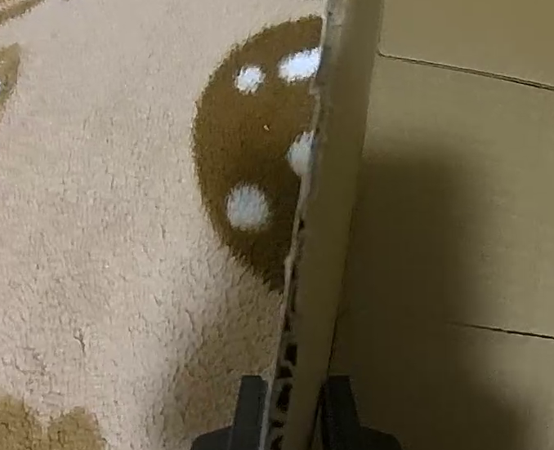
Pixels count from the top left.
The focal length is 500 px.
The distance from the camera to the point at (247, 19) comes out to 21.0 centimeters.
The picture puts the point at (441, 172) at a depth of 17.2 centimeters.
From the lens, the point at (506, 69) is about 17.9 centimeters away.
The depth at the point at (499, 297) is 15.7 centimeters.
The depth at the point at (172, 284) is 17.7 centimeters.
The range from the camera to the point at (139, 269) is 18.2 centimeters.
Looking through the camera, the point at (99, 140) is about 20.4 centimeters away.
